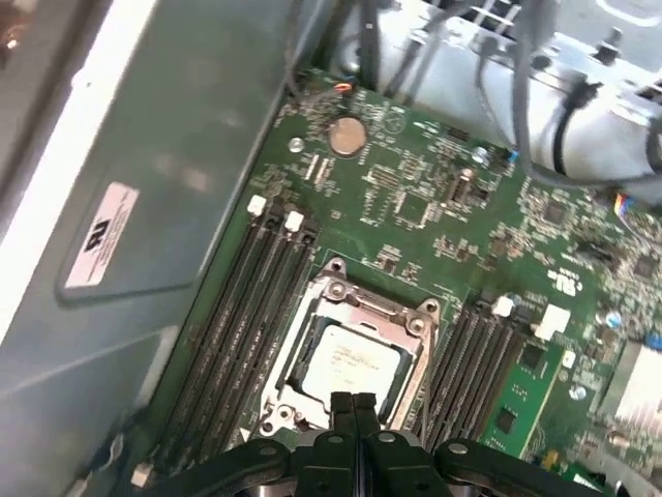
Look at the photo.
the cpu at x=348, y=351 z distance from camera (cm): 21.3
the motherboard at x=434, y=198 / the cpu at x=348, y=351 distance (cm): 9.5
the motherboard at x=434, y=198 camera depth (cm): 22.4
pixel x=349, y=181 camera depth (cm): 22.4
depth to pixel x=388, y=314 (cm): 21.6
